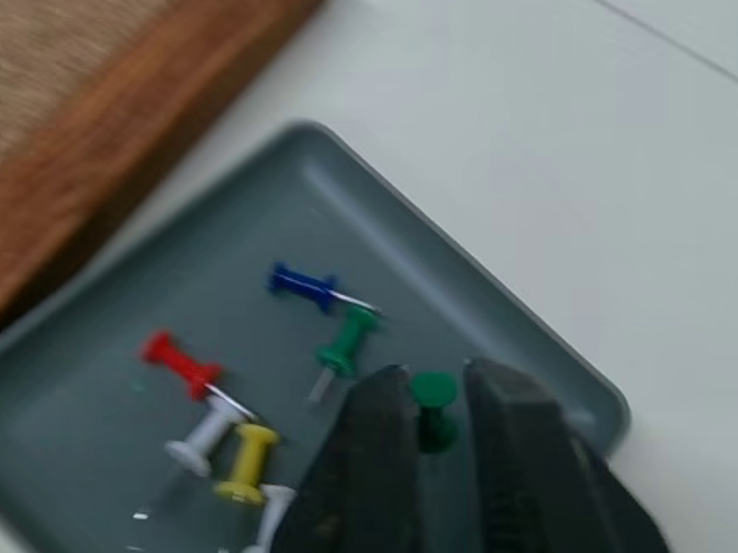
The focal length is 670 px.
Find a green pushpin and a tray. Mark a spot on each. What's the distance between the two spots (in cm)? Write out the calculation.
Green pushpin: pixel (338, 357), depth ≈ 13.1 cm
Tray: pixel (51, 421), depth ≈ 11.2 cm
Offset across the image ≈ 4.8 cm
Depth offset = 13.1 - 11.2 = 1.9 cm
Total distance = √(offset across the image² + depth offset²) = √(4.8² + 1.9²) = 5.2 cm
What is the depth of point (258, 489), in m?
0.12
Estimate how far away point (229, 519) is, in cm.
11.6
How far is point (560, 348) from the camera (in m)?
0.14
